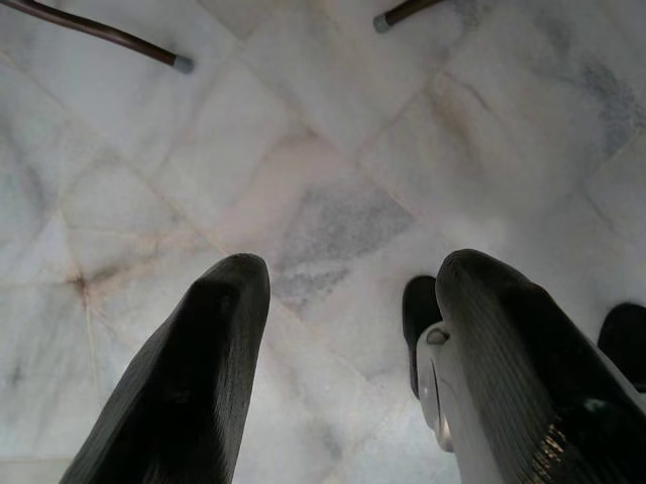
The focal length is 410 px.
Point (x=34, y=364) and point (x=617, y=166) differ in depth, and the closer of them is point (x=617, y=166).
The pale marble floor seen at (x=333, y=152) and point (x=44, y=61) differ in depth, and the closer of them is the pale marble floor seen at (x=333, y=152).
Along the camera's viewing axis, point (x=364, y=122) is 66.4 cm out.
